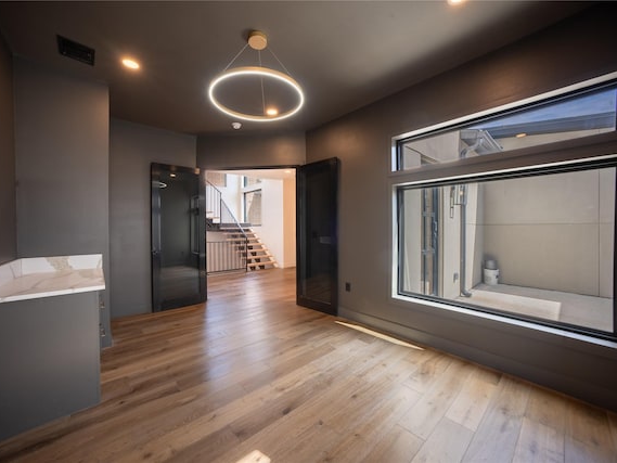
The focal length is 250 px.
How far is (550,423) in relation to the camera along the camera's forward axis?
1762 millimetres

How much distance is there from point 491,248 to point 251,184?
9997 mm

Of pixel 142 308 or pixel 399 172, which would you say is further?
pixel 142 308

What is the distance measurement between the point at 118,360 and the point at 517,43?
467 centimetres

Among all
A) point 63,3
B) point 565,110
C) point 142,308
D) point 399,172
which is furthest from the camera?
point 142,308

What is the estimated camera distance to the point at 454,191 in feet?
9.79

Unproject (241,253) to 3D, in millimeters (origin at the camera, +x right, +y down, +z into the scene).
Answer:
(-2253, 718, 8057)

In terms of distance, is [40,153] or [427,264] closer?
[40,153]

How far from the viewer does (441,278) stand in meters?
3.26

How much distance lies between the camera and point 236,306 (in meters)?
4.10

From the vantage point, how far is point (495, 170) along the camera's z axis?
2.34 m

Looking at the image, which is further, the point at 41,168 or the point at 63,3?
the point at 41,168

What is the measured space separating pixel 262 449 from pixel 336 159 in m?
3.27

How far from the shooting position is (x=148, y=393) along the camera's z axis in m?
1.92

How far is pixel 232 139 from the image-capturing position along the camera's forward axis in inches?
166

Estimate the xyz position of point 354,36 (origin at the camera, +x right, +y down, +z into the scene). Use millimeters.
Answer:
(366, -1624, 2099)

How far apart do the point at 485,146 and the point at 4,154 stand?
4.29 m

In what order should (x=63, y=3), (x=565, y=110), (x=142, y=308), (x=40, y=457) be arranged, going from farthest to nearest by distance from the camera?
1. (x=142, y=308)
2. (x=565, y=110)
3. (x=63, y=3)
4. (x=40, y=457)

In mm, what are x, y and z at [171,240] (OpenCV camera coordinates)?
(-2281, 147, 3995)

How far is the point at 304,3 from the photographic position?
1.76 metres

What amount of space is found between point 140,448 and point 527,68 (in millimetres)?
3956

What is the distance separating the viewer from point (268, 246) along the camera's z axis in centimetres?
867

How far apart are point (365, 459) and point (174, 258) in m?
3.73
